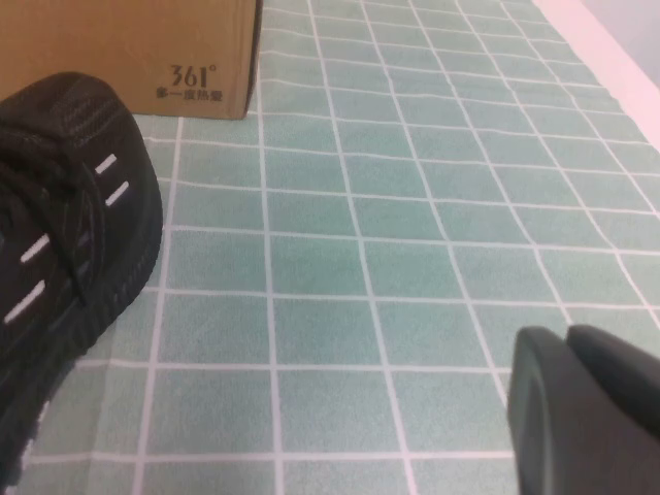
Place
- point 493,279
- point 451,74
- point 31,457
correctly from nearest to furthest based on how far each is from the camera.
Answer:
1. point 31,457
2. point 493,279
3. point 451,74

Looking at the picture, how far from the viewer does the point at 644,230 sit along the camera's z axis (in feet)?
1.22

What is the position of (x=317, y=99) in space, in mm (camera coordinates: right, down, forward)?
(-7, -111, 433)

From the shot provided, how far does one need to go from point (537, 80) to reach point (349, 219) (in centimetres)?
25.6

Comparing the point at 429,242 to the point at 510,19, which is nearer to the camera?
the point at 429,242

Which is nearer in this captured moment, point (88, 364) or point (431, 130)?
point (88, 364)

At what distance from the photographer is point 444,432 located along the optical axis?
0.25 m

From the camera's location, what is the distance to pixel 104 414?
0.23 metres

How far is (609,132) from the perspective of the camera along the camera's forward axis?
0.46m

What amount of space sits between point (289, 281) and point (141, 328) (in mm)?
71

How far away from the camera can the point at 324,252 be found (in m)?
0.32

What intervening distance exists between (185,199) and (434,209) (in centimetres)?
13.9

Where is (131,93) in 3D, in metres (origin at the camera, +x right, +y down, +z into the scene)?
(-0.115, -0.098, 0.370)

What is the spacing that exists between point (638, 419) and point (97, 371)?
0.678 ft

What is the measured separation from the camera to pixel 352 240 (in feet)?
1.07

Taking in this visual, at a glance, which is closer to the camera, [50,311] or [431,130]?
[50,311]

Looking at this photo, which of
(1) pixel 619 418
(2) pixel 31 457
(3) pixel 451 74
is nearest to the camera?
(1) pixel 619 418

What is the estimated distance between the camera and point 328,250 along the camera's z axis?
0.32 meters

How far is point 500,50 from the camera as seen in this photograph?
0.54 metres

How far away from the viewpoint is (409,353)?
10.84 inches

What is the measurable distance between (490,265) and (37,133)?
0.722 ft

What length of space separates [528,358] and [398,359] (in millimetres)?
170

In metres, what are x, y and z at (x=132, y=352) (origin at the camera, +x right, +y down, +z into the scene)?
(-0.079, 0.037, 0.254)
